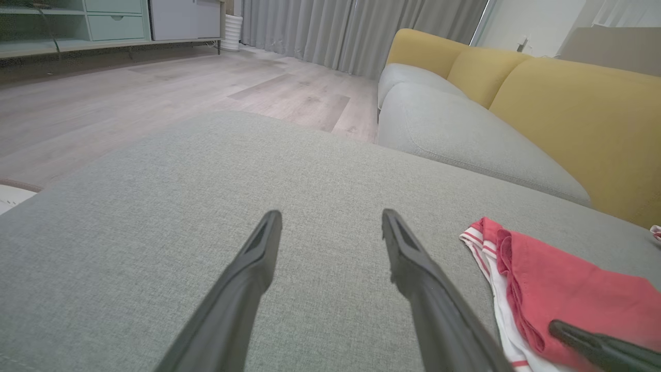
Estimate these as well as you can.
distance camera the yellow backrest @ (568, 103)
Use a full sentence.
The estimated depth of the yellow backrest @ (568, 103) from the camera is 35.7 inches.
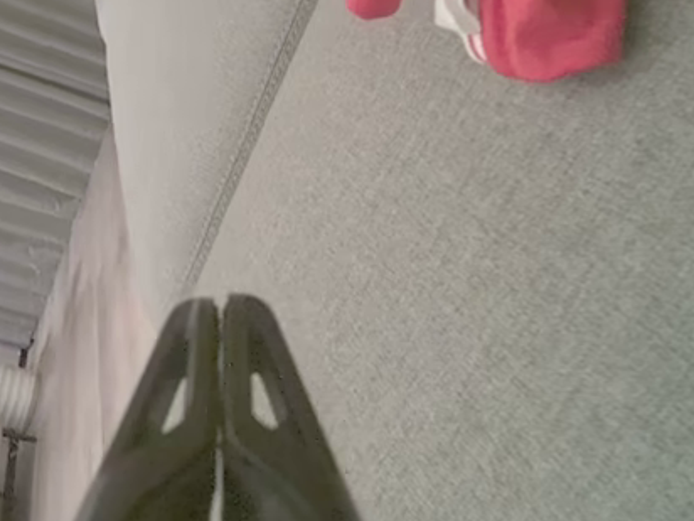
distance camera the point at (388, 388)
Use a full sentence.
The estimated depth of the point at (388, 388) from the camera is 9.5 inches.
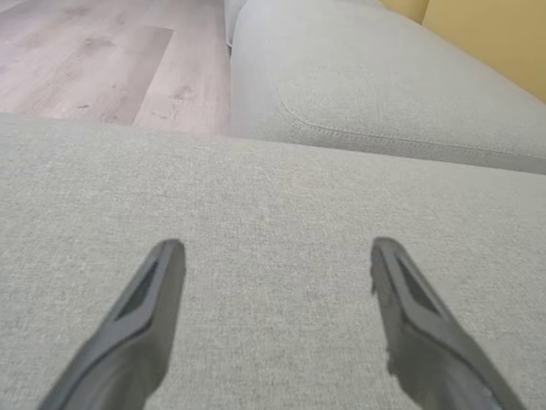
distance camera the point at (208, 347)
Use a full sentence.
The estimated depth of the point at (208, 347) from the camera is 8.4 inches.
